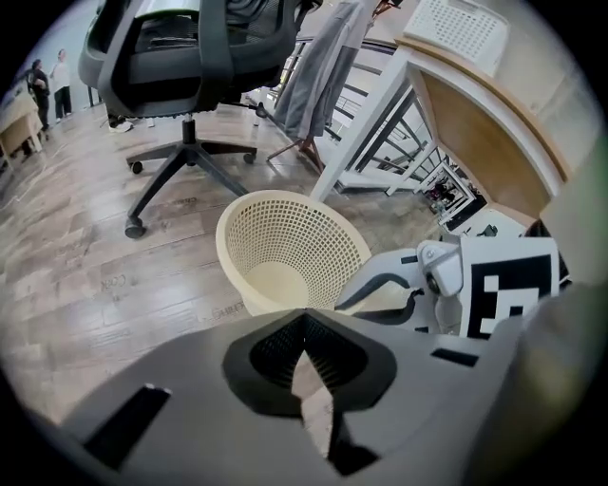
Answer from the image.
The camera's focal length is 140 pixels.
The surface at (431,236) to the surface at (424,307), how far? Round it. approx. 188 cm
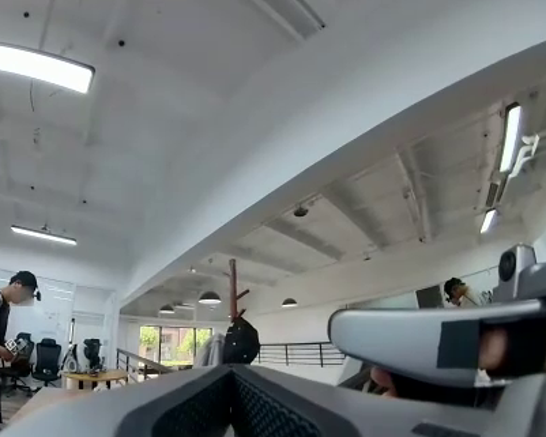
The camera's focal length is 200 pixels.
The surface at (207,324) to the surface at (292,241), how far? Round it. approx. 361 cm
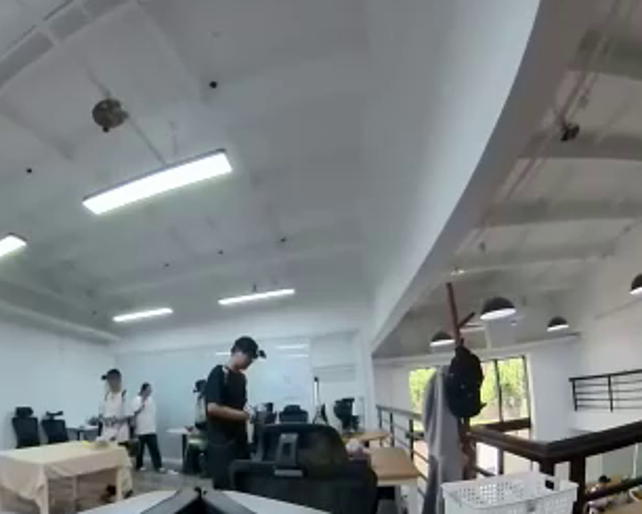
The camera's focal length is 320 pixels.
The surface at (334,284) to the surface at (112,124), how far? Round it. approx. 494 cm
